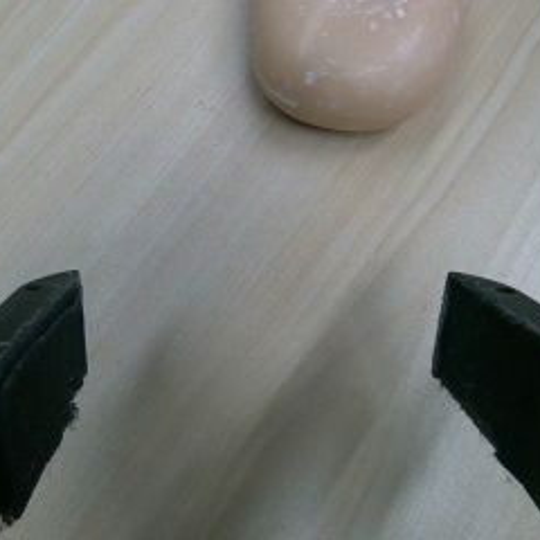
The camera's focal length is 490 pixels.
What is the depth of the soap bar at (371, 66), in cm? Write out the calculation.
True span ≈ 5.0 cm
Endpoints: (253, 66), (448, 66)
Span in pixels = 448 - 253 = 195 px
Distance = focal length · true span / span in pixels = 490 · 5.0 / 195 = 12.6 cm
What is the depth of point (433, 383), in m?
0.124
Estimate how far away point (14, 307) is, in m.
0.080
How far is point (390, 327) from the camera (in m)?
0.127
